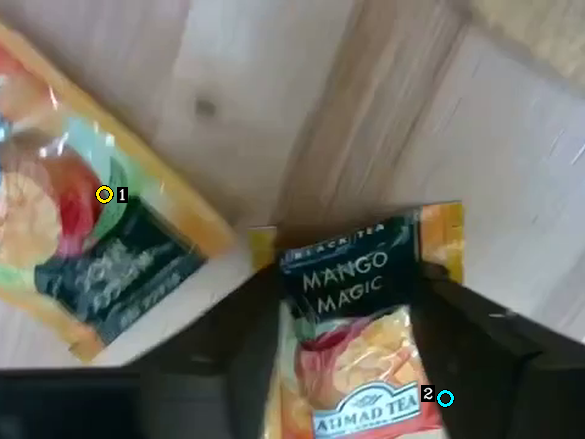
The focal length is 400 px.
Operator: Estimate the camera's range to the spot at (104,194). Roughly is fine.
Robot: About 84 mm
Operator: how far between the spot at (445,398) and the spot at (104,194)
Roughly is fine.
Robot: About 83 mm
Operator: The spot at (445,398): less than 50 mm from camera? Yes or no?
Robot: No
